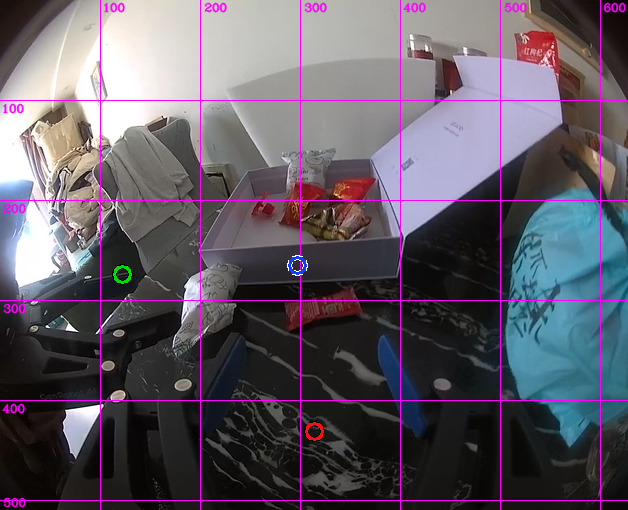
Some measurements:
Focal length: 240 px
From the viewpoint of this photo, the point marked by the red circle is 6.5 inches away.
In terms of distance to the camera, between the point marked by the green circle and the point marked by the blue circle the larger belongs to the point marked by the blue circle.
